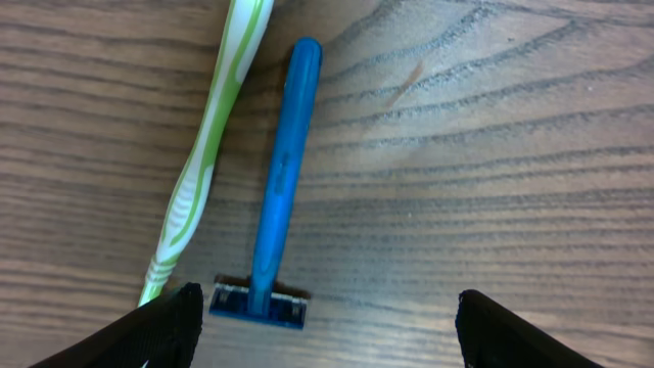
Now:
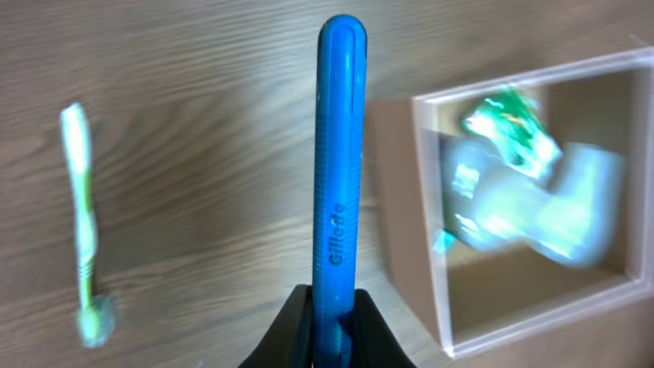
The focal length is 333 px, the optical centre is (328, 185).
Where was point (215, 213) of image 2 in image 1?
[423, 252]
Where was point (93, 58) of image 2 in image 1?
out of view
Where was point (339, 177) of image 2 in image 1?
moved
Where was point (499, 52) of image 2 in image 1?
out of view
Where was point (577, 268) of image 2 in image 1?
out of view
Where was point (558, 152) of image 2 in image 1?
out of view
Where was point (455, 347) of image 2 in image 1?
out of view
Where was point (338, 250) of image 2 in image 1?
moved
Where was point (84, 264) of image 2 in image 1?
[162, 255]
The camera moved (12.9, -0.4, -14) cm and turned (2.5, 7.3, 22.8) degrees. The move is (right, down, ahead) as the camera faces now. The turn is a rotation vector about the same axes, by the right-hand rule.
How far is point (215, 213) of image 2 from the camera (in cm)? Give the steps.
Same point in image 1: (423, 252)
Lens distortion: small
With the camera's turn undone = (423, 252) rotated by (-2.5, -7.3, -22.8) degrees = (401, 232)
Parallax in x = 401 − 215 = 186 px
Pixels from centre = 401 − 328 = 73 px
Depth = (focal length × move right − pixels from centre × move ahead) ÷ parallax = (333 × 12.9 − 73 × (-14)) ÷ 186 = (4295.7 − (-1022)) ÷ 186 = 5317.7 ÷ 186 = 28.6 cm
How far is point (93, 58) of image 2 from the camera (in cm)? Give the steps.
Same point in image 1: out of view, so can't triangulate
Depth ≈ 24.1 cm
